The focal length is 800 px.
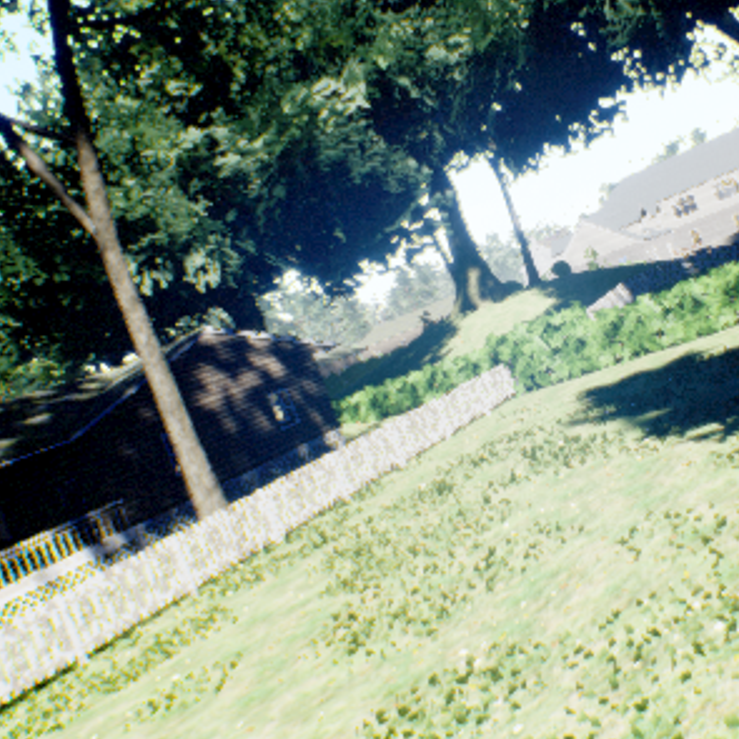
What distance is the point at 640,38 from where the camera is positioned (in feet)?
102

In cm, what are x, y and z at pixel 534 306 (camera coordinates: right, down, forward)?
(1072, -402, 5015)

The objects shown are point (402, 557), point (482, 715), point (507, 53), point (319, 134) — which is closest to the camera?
point (482, 715)

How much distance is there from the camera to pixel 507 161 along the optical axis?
55.7 metres

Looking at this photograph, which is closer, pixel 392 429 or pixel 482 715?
pixel 482 715

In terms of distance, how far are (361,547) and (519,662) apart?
8190mm

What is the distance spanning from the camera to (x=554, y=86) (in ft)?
157

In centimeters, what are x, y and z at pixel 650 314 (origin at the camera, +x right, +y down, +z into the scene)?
(940, -181, 2546)

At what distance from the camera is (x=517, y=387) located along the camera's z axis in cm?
2938

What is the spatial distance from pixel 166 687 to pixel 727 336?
57.6 feet

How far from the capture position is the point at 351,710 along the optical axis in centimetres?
896

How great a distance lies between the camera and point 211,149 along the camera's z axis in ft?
143

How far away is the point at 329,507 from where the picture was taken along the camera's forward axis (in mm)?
22465

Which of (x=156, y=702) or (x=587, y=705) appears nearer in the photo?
(x=587, y=705)

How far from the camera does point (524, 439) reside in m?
20.1

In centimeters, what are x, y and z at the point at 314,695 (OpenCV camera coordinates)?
(-51, 369, 988)

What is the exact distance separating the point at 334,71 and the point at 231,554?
26.9m

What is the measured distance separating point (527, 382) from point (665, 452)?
15891 mm

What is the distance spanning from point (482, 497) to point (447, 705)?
831cm

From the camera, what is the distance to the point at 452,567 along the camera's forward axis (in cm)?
1231

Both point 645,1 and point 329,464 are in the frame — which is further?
point 645,1

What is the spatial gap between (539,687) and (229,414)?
25.9 m

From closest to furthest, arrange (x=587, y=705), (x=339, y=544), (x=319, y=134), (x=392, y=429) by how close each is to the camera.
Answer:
(x=587, y=705)
(x=339, y=544)
(x=392, y=429)
(x=319, y=134)
